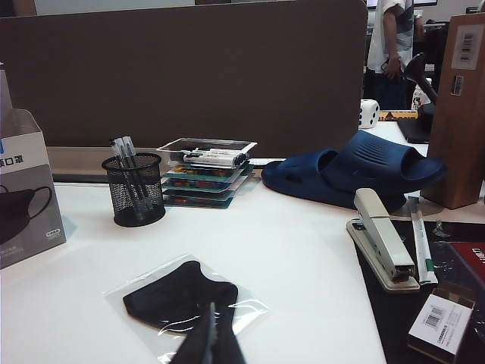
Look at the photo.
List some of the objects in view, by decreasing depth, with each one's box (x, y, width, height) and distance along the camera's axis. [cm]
1. white dice: [358, 99, 22, 30]; 109.9 cm
2. clear plastic case: [157, 138, 100, 36]; 66.1 cm
3. blue slipper: [261, 149, 145, 62]; 62.1 cm
4. brown cardboard box: [421, 13, 64, 196]; 54.1 cm
5. blue slipper: [322, 130, 124, 66]; 53.9 cm
6. black mesh pen holder: [102, 153, 63, 74]; 53.4 cm
7. face mask box: [0, 64, 66, 205]; 47.1 cm
8. black face mask: [0, 185, 52, 60]; 45.4 cm
9. beige stapler: [346, 188, 74, 105]; 42.7 cm
10. clear plastic case: [105, 254, 163, 110]; 38.1 cm
11. black face mask: [123, 261, 122, 103]; 38.0 cm
12. black mat: [356, 221, 129, 143]; 35.0 cm
13. brown cardboard box: [407, 281, 70, 83]; 31.1 cm

